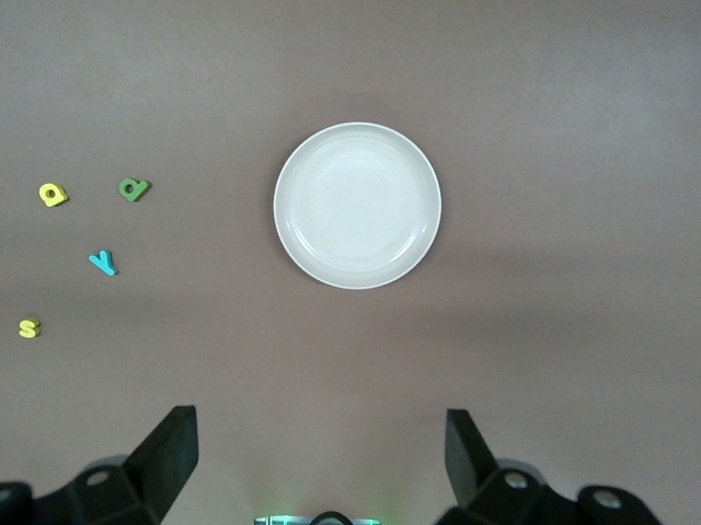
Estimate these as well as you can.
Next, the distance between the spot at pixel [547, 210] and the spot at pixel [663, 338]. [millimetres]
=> It's about 253 millimetres.
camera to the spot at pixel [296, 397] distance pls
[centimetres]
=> About 59.0 centimetres.
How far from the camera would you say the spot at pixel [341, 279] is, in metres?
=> Somewhere near 0.532 metres.
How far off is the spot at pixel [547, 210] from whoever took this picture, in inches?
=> 20.9 inches, roughly.
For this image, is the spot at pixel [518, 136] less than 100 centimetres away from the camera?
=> yes
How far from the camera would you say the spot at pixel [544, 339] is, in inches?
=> Looks like 22.6 inches.
